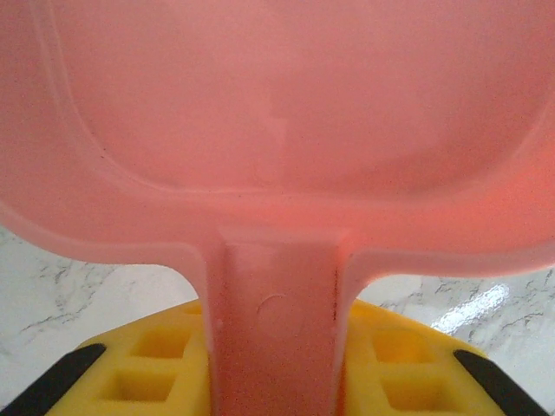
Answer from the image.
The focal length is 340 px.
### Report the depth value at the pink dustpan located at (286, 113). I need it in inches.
about 3.7 in

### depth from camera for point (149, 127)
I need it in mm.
about 95 mm

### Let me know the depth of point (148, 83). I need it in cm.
about 9.2 cm

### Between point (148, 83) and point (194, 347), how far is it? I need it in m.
about 0.069 m

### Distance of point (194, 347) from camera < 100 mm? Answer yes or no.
yes

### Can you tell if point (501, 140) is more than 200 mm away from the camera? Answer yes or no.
no

